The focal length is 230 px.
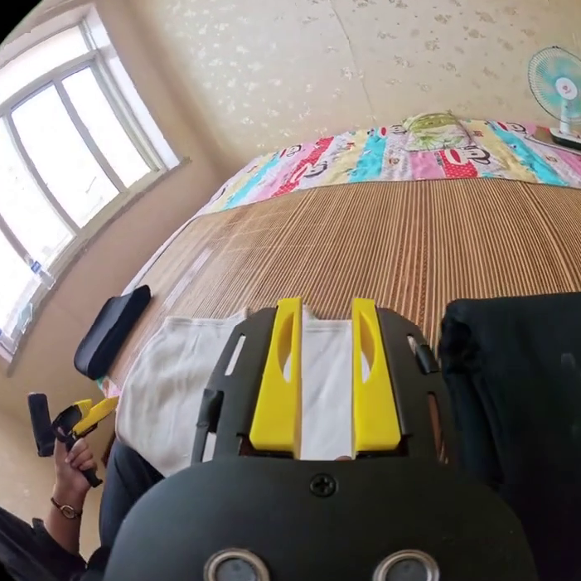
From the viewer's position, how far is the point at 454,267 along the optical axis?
1.310 ft

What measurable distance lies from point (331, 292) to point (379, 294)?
0.346ft

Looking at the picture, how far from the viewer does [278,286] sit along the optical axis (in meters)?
0.591

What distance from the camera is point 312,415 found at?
1.039 ft

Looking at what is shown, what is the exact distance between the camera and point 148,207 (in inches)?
64.58

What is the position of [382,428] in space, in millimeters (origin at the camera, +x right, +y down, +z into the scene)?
(26, 41, 56)

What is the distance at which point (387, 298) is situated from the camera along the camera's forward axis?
0.428m

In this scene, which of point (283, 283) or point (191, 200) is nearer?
point (283, 283)

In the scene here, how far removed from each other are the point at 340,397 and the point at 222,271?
0.584 m

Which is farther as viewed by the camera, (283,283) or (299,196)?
(299,196)

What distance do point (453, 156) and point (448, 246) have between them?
64.4 centimetres

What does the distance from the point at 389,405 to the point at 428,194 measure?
0.753 metres

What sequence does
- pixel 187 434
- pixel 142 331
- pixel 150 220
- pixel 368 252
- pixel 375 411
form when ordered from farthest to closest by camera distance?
pixel 150 220, pixel 142 331, pixel 368 252, pixel 187 434, pixel 375 411

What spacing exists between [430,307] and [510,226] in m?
0.343

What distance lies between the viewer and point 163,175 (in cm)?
171.1

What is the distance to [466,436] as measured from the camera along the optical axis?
15.9 centimetres

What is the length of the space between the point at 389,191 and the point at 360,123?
1.049m

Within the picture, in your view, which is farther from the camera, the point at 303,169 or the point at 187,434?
the point at 303,169

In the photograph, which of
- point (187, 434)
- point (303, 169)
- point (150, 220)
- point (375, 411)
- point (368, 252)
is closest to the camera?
point (375, 411)

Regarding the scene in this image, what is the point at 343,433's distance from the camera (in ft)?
0.923

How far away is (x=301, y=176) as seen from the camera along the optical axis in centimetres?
112.3

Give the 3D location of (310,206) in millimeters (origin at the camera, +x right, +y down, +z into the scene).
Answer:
(68, -309, 824)

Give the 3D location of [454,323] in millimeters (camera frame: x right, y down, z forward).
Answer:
(172, 33, 202)
